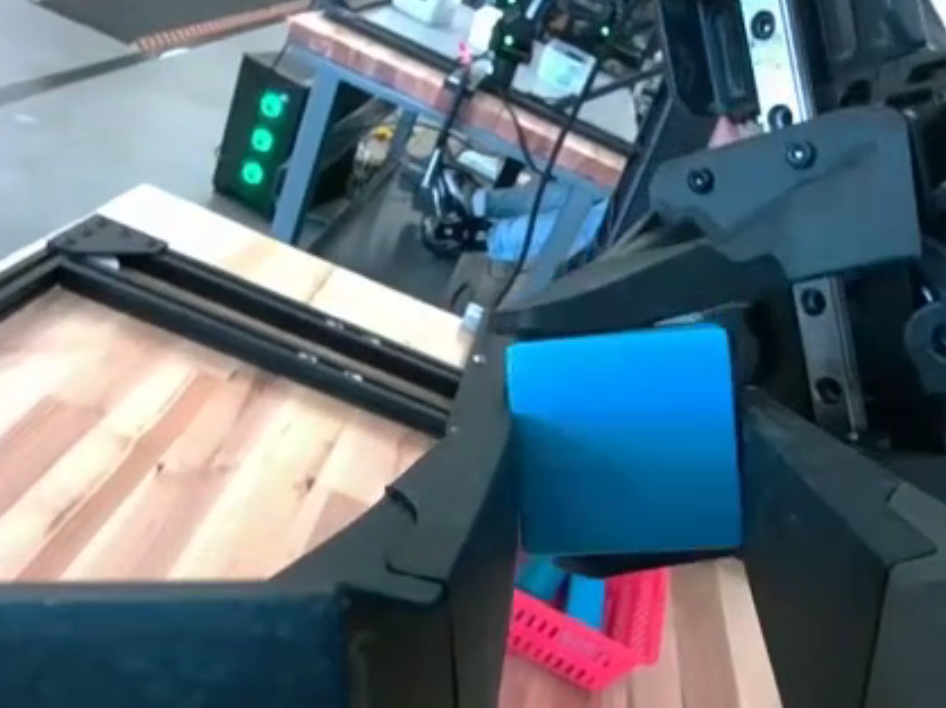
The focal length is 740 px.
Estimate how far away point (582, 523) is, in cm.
9.8
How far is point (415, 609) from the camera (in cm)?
5.5
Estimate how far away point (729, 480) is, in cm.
9.5
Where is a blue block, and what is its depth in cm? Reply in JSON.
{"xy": [623, 399], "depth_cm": 10.0}
